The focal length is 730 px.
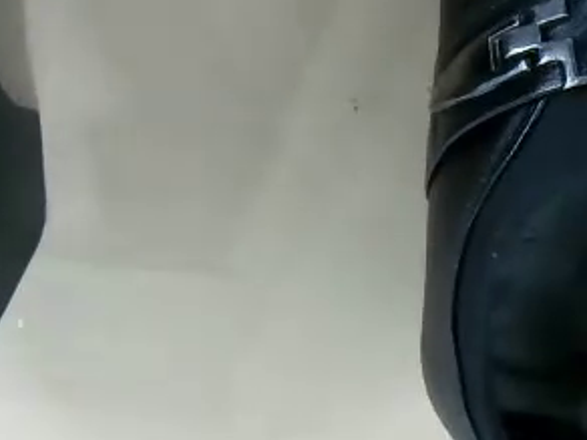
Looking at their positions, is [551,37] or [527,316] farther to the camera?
[527,316]

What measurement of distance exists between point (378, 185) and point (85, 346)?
123 mm

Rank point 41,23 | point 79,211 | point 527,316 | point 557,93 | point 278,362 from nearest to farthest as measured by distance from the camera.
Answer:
point 557,93 < point 527,316 < point 41,23 < point 79,211 < point 278,362

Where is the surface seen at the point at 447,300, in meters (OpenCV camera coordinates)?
(0.031, 0.016, 0.147)

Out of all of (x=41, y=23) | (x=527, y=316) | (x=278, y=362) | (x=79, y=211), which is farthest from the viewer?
(x=278, y=362)

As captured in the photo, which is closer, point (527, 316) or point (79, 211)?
point (527, 316)

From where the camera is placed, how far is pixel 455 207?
14.1 cm

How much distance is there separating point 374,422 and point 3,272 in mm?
146

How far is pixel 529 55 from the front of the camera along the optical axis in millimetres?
129

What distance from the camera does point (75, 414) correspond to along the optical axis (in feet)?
0.904

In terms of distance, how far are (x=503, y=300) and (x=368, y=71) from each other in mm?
87

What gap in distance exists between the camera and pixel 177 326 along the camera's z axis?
252mm

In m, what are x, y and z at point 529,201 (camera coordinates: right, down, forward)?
(0.043, -0.004, 0.130)

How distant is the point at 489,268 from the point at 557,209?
0.058 feet

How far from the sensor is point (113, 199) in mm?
231

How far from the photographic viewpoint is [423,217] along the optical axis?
226 millimetres

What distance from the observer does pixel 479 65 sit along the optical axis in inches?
5.44

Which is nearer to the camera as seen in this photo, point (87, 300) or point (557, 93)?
point (557, 93)

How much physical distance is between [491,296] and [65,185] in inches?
5.73

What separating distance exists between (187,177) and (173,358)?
72 millimetres

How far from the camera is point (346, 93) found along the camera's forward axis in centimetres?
21.0

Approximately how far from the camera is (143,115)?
0.712ft

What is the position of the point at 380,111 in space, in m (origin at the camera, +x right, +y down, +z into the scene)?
(0.025, -0.032, 0.211)
